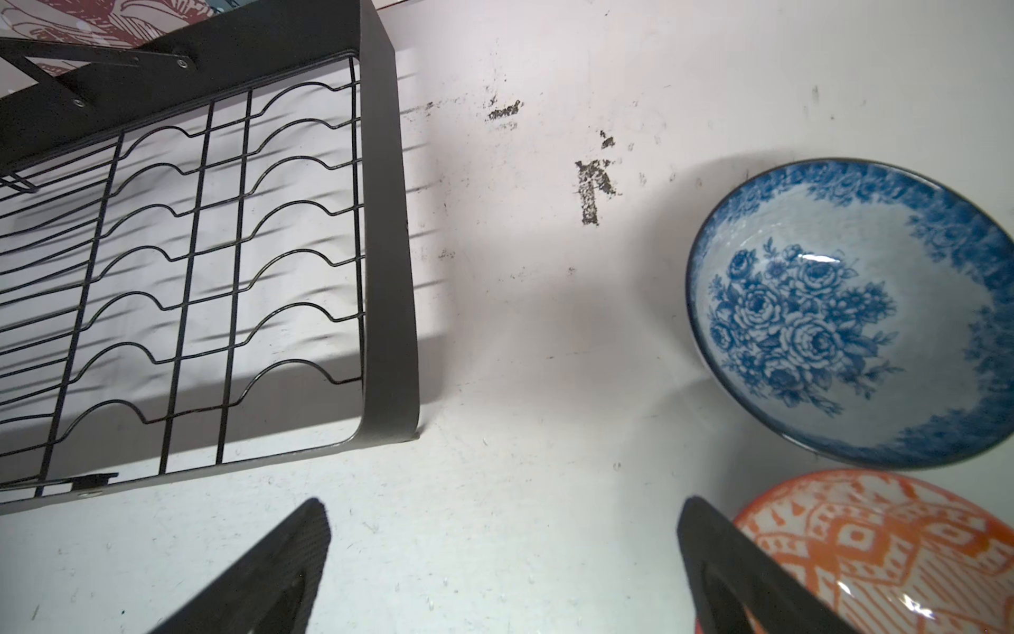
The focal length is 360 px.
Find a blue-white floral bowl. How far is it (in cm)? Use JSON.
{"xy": [850, 271], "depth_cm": 17.4}
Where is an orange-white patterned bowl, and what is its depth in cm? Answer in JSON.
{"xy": [889, 547], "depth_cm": 14.1}
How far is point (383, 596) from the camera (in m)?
0.189
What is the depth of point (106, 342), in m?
0.255
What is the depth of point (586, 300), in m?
0.214
